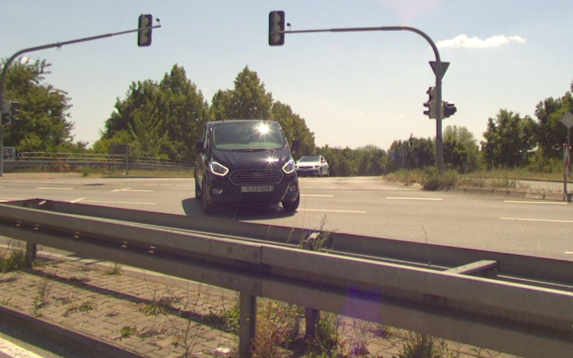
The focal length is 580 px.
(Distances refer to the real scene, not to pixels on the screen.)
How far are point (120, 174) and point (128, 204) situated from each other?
17492mm

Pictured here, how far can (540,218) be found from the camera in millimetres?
10883

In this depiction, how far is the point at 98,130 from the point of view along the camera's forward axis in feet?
148

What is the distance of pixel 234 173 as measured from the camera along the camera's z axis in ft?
39.7

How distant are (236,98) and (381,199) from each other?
30565mm

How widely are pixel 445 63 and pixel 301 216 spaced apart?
36.8ft

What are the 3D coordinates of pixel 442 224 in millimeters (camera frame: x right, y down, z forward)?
(2762, 787, 10222)

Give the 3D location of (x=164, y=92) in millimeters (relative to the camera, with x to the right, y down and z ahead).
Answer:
(-9580, -6677, 46229)

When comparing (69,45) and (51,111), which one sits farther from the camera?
(51,111)

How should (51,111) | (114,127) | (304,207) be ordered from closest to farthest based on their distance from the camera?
(304,207), (51,111), (114,127)

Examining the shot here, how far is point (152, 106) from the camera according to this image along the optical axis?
4386cm

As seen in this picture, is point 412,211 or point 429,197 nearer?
point 412,211

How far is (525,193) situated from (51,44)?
832 inches

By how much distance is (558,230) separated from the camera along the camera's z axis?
9.28 meters

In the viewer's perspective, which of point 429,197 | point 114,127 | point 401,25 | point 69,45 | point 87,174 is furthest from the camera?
point 114,127

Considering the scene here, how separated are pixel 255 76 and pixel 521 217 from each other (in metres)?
36.7

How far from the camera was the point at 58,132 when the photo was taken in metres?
33.4

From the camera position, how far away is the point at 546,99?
188 ft

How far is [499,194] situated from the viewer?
15.5 m

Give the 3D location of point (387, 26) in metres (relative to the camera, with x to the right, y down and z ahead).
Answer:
(3.65, -5.36, 20.56)

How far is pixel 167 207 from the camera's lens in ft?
44.9

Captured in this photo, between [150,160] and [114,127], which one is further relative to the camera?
[114,127]

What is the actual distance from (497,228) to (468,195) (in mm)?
6278
